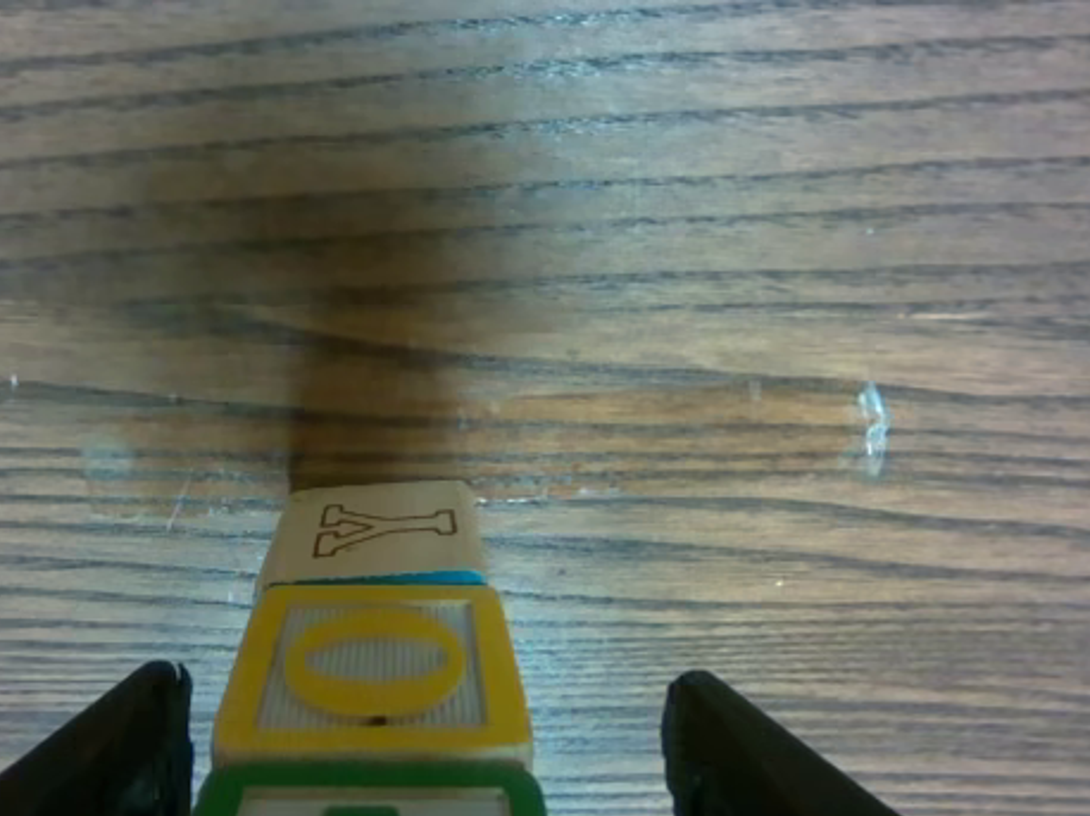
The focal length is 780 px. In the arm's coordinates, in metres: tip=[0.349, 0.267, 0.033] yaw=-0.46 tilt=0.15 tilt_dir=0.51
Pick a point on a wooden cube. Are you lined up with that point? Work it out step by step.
Wooden cube: pixel (374, 676)
Going straight down, the gripper lands at: (431, 561)
Gap right in the picture ~ -0.009 m
Gap up in the picture ~ 0.013 m (as if seen from straight overhead; perspective puts the point's pixel below the landing spot)
Picture right, in the arm's axes = (cos(yaw), sin(yaw)) = (cos(-0.46), sin(-0.46)) = (0.896, -0.444)
Picture up, in the arm's axes = (-sin(yaw), cos(yaw)) = (0.444, 0.896)
Move = gap right * picture right + gap up * picture up = -0.009 * (0.896, -0.444) + 0.013 * (0.444, 0.896) = (-0.002, 0.016) m
Goal = tip + move = (0.349, 0.267) + (-0.002, 0.016) = (0.347, 0.283) m
Length of the move = sqrt((-0.002)**2 + 0.016**2) = 0.016 m
Lined up (within 0.02 m)? 0.016 < 0.02, so yes
